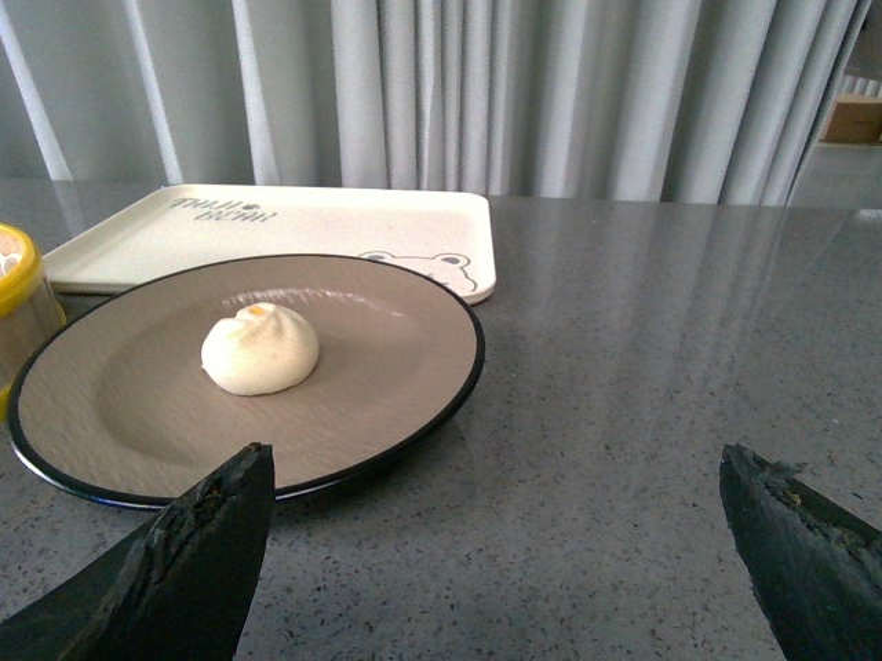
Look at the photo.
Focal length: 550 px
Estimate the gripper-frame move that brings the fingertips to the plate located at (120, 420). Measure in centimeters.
Move 15.8 centimeters left, 9.2 centimeters down and 12.5 centimeters forward.
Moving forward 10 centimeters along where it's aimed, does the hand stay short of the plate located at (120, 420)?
Yes.
